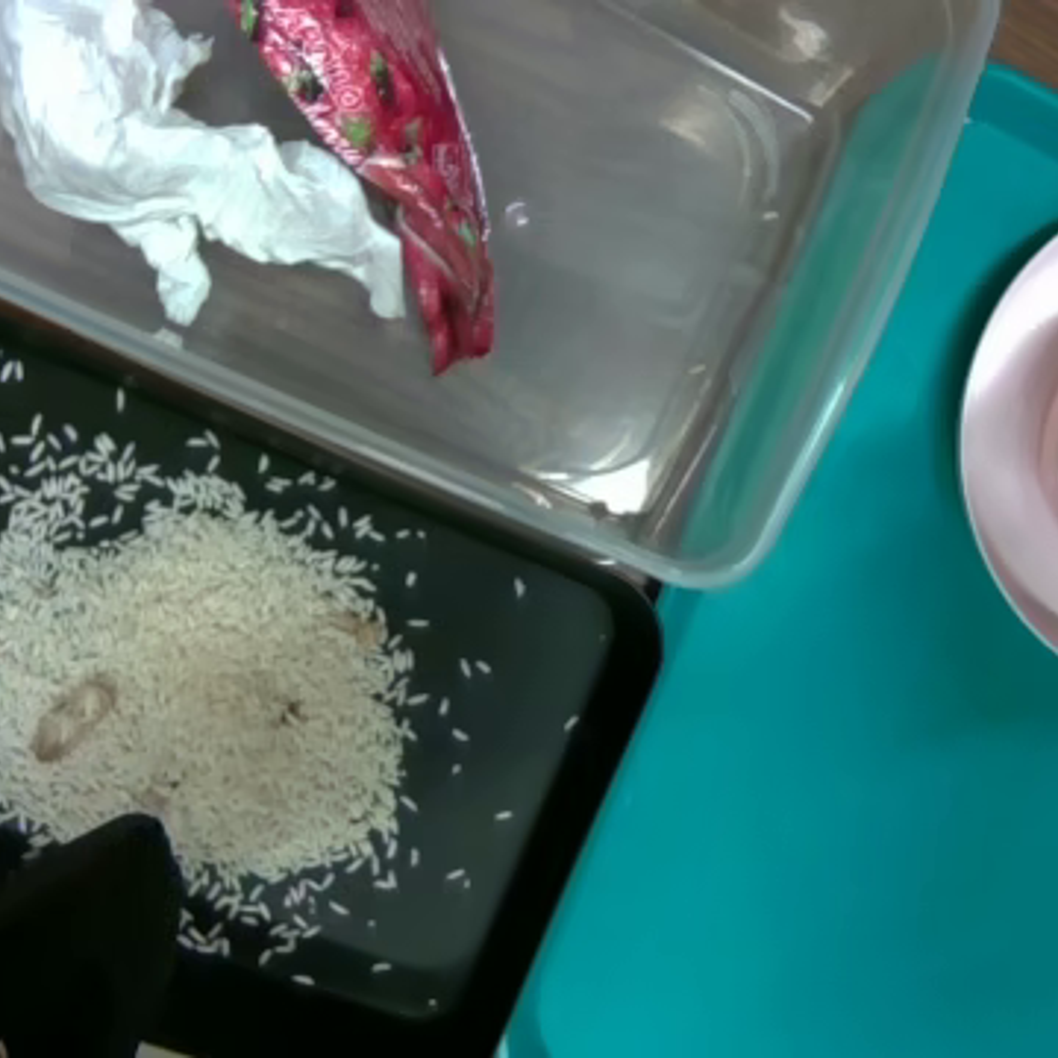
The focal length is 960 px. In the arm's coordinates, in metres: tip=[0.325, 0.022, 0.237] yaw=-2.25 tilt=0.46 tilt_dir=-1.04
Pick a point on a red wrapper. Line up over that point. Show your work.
Red wrapper: at (351, 48)
Going straight down, the gripper lands at: (518, 606)
Offset right in the picture: about -0.053 m
Offset up in the picture: about 0.171 m
Picture right, in the arm's axes = (cos(yaw), sin(yaw)) = (cos(-2.25), sin(-2.25)) = (-0.628, -0.778)
Picture up, in the arm's axes = (-sin(yaw), cos(yaw)) = (0.778, -0.628)
Move = offset right * picture right + offset up * picture up = -0.053 * (-0.628, -0.778) + 0.171 * (0.778, -0.628) = (0.166, -0.066) m
New position = tip + move = (0.325, 0.022) + (0.166, -0.066) = (0.491, -0.044) m
Distance to move = sqrt(0.166^2 + (-0.066)^2) = 0.179 m
Already lined up (within 0.02 m)? 0.179 >= 0.02, so no
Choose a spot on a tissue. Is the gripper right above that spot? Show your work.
Tissue: at (154, 174)
Going straight down, the gripper lands at: (518, 606)
Offset right in the picture: about -0.106 m
Offset up in the picture: about 0.129 m
Picture right, in the arm's axes = (cos(yaw), sin(yaw)) = (cos(-2.25), sin(-2.25)) = (-0.628, -0.778)
Picture up, in the arm's axes = (-sin(yaw), cos(yaw)) = (0.778, -0.628)
Move = offset right * picture right + offset up * picture up = -0.106 * (-0.628, -0.778) + 0.129 * (0.778, -0.628) = (0.167, 0.001) m
New position = tip + move = (0.325, 0.022) + (0.167, 0.001) = (0.492, 0.023) m
Distance to move = sqrt(0.167^2 + 0.001^2) = 0.167 m
Lined up (within 0.02 m)? 0.167 >= 0.02, so no
